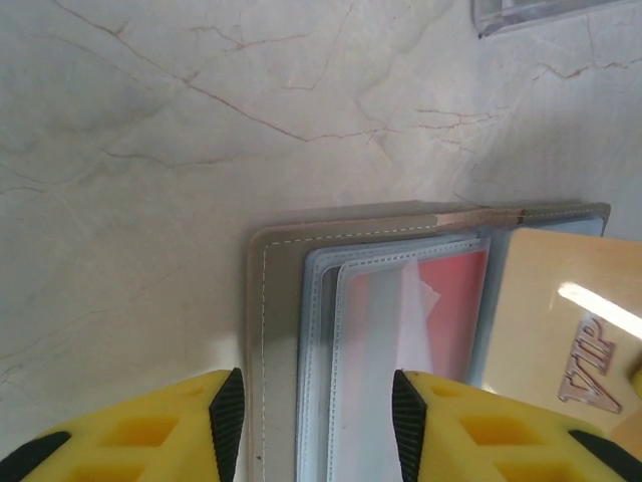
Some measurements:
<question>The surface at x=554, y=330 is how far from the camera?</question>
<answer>approximately 0.112m</answer>
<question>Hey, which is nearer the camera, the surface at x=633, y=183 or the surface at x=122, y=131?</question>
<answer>the surface at x=122, y=131</answer>
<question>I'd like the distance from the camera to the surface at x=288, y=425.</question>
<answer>approximately 0.121m</answer>
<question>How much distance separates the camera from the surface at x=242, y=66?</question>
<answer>approximately 0.086m</answer>
